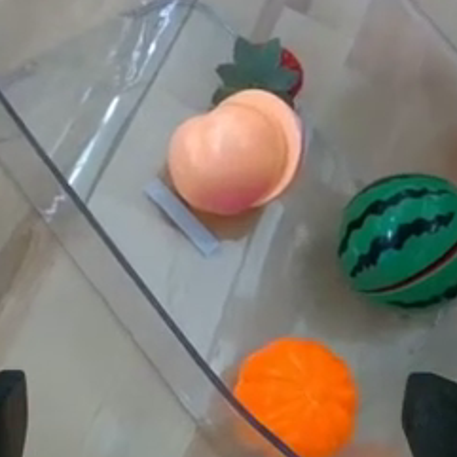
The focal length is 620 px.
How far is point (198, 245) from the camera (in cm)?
29.1
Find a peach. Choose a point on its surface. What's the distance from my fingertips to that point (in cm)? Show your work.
Where the fingertips would meet: pixel (219, 398), depth ≈ 11.0 cm
Peach: pixel (236, 152), depth ≈ 26.2 cm
Ahead = object depth - fingertip depth = 26.2 - 11.0 = 15.2 cm
Right of the fingertips ≈ 2.1 cm
Down from the fingertips ≈ -7.8 cm
Distance = sqrt(ahead^2 + right^2 + down^2) = sqrt(15.2^2 + 2.1^2 + (-7.8)^2) = 17.2 cm
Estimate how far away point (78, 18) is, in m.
0.315
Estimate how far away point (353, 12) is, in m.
0.353
